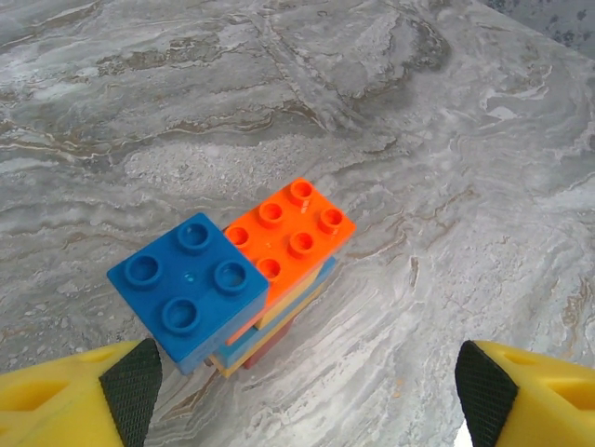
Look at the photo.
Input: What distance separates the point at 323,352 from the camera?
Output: About 8.6in.
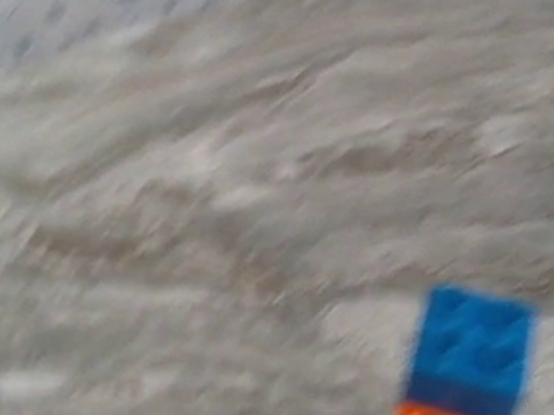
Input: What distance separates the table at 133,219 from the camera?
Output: About 16.5in.
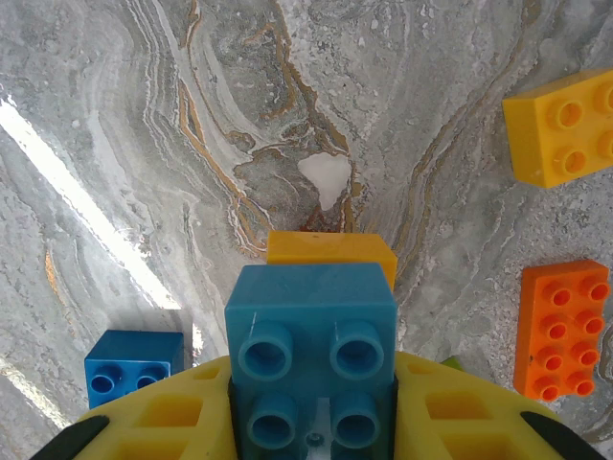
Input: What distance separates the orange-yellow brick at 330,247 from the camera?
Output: About 4.0in.
